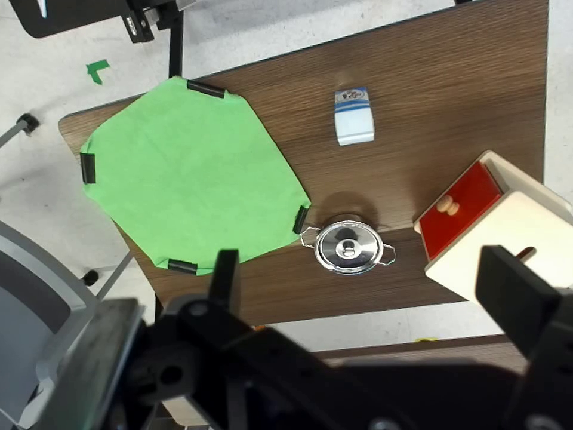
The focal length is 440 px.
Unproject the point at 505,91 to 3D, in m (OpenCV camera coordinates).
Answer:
(0.261, -0.147, 0.523)

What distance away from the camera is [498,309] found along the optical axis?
5.79 inches

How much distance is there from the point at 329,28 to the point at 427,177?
0.686 metres

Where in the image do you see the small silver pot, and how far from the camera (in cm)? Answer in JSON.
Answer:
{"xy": [307, 237], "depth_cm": 68.5}

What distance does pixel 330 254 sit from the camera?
679 millimetres

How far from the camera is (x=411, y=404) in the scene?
0.082m

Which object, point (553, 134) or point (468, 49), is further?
point (553, 134)

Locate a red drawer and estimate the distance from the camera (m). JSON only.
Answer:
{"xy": [462, 209], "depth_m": 0.544}

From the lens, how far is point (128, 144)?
62.0 cm

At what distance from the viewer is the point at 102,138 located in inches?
24.32

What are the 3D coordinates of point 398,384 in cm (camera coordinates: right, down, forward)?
(2.3, 3.4, 8.8)

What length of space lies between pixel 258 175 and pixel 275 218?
0.078 meters

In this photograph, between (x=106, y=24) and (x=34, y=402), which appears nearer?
(x=34, y=402)

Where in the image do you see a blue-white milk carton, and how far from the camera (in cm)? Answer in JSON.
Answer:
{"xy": [353, 116], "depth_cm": 48.6}

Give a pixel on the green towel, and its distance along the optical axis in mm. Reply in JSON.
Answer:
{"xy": [194, 179], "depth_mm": 643}

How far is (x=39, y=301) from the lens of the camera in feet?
3.647

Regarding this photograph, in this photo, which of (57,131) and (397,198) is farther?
(57,131)

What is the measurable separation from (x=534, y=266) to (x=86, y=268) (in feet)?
5.430

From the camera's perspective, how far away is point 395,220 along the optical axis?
2.120 feet

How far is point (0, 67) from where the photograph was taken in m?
1.299

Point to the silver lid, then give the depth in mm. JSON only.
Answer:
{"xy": [350, 246], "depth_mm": 666}

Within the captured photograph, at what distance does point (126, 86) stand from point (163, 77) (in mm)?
119
